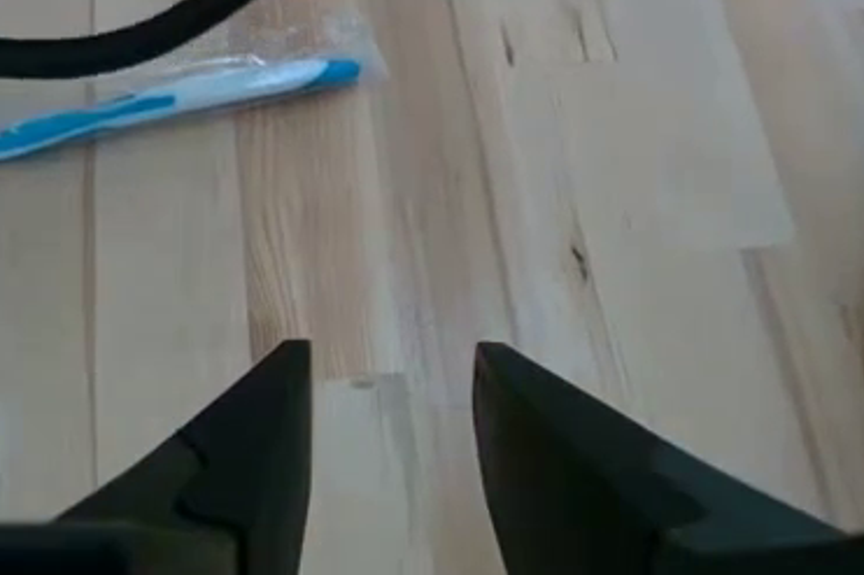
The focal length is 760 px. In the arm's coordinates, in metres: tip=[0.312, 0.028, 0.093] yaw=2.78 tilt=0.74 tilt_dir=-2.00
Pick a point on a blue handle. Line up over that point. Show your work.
Blue handle: pixel (80, 122)
Spot straight below the gripper: (340, 450)
Gap right in the image ≈ -0.079 m
Gap up in the image ≈ 0.096 m
Image right, in the arm's axes = (cos(yaw), sin(yaw)) = (cos(2.78), sin(2.78)) = (-0.935, 0.354)
Image up, in the arm's axes = (-sin(yaw), cos(yaw)) = (-0.354, -0.935)
Move = gap right * image right + gap up * image up = -0.079 * (-0.935, 0.354) + 0.096 * (-0.354, -0.935) = (0.040, -0.118) m
Goal = tip + move = (0.312, 0.028) + (0.040, -0.118) = (0.352, -0.090) m
Length of the move = sqrt(0.040^2 + (-0.118)^2) = 0.125 m
Lined up to begin with (within 0.02 m)? 0.125 >= 0.02, so no
